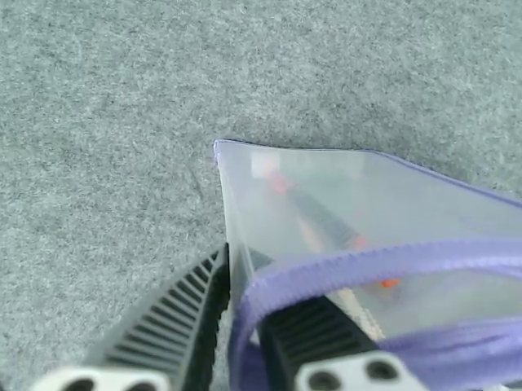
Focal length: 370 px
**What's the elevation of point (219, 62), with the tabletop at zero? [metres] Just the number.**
0.000

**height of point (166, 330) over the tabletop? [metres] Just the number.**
0.187

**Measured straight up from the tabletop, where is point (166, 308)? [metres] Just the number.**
0.179

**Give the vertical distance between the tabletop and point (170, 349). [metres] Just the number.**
0.193

